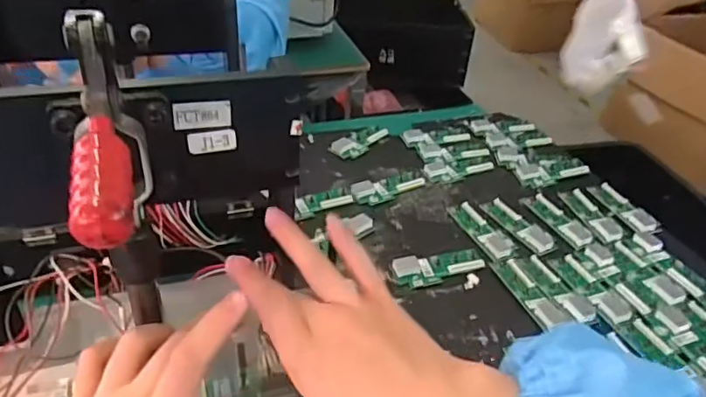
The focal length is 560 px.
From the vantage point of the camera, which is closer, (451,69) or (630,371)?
(630,371)

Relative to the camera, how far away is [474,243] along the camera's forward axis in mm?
618

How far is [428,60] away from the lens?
2016 mm

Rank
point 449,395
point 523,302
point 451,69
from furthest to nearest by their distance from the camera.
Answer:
point 451,69 > point 523,302 > point 449,395

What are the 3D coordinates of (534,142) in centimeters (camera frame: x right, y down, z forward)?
(26.4, -8.1, 81.4)

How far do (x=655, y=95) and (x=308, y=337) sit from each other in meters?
2.081

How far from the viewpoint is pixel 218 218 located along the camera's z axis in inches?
21.62

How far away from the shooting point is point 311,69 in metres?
1.338

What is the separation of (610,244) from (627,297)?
8.7 centimetres

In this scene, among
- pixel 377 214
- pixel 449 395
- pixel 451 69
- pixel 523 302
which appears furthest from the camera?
pixel 451 69

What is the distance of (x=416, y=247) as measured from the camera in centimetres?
61.5

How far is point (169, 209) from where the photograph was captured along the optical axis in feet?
1.691

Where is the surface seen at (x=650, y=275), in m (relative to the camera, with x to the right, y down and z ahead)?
(0.314, 0.081, 0.590)

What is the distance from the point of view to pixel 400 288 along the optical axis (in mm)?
560

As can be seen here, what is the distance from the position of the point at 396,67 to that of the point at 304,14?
779 mm

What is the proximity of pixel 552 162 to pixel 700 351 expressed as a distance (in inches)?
12.56

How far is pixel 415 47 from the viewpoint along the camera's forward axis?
2028mm

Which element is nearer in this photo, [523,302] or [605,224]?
[523,302]

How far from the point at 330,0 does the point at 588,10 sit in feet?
2.541

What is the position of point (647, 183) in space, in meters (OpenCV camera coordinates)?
(0.605, -0.031, 1.148)

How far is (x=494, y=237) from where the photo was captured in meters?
0.625

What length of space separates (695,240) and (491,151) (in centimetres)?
57.7

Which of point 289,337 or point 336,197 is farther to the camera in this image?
point 336,197
